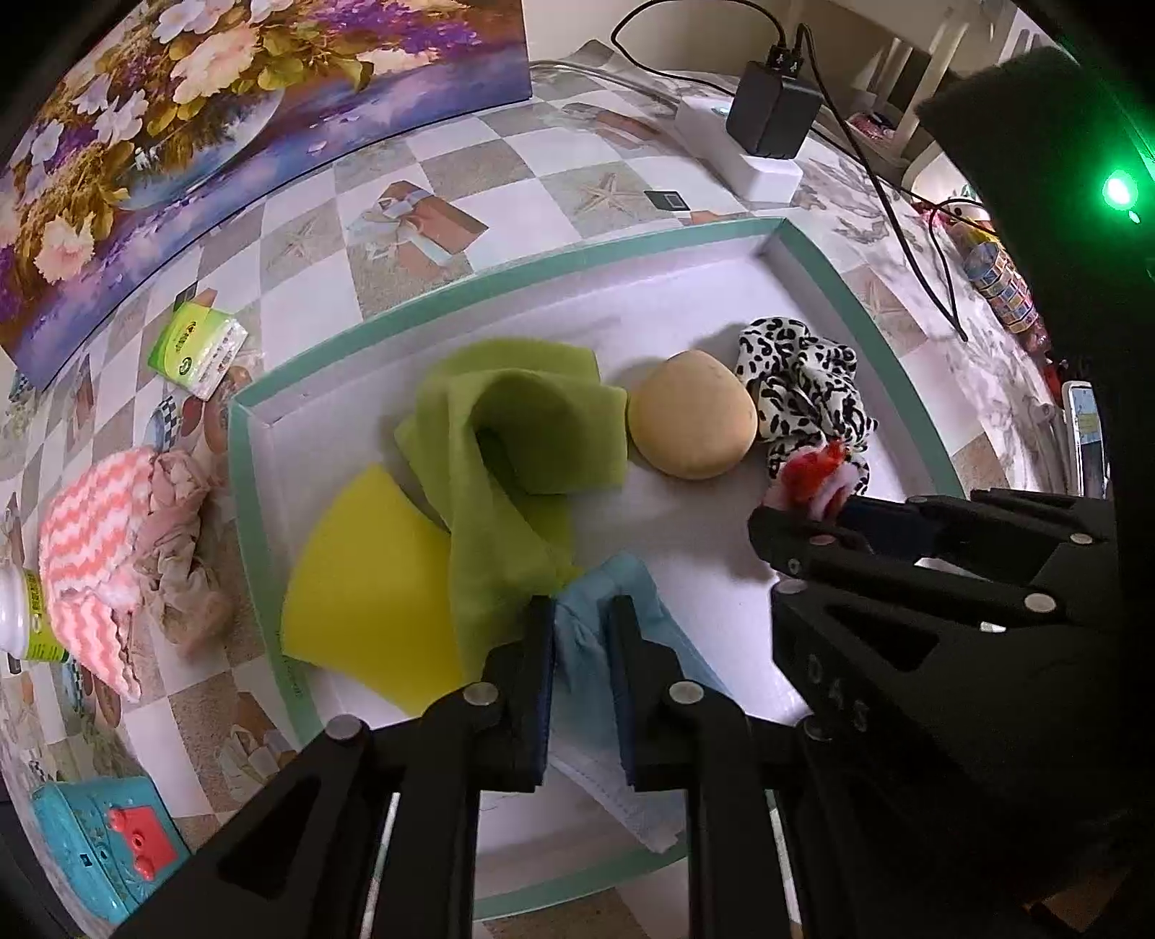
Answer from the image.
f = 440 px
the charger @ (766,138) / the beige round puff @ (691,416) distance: 9 in
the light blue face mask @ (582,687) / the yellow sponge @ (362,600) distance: 3 in
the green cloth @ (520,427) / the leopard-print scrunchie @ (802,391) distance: 4 in
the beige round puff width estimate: 2 in
